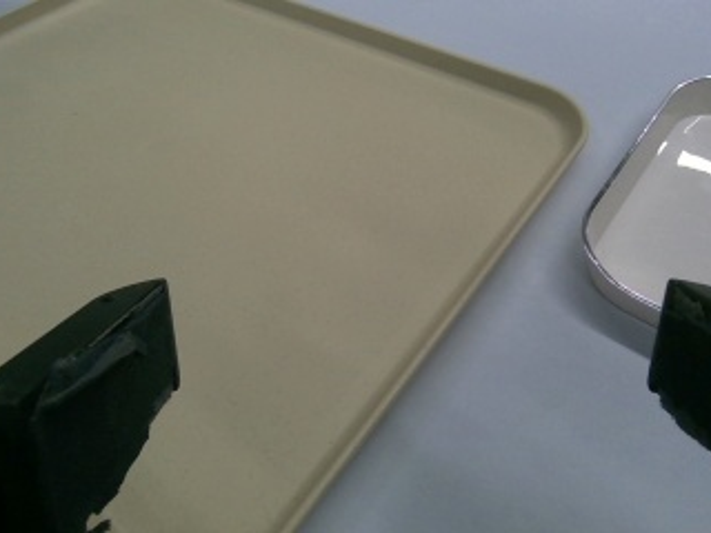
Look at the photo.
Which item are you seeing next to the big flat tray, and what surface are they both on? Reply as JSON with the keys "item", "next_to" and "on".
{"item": "shiny light-coloured dish", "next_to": "large beige tray", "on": "pale bluish-grey surface"}
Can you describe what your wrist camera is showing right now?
A large, flat beige tray with a low raised rim lies on a pale bluish-grey surface. To its right, partly cut off by the edge of the view, is a smaller, shiny white or light grey dish with rounded corners. Two dark gripper fingers reach in from the left and right sides.
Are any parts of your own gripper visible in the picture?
Yes, two dark fingers.
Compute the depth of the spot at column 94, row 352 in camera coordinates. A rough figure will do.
7 centimetres
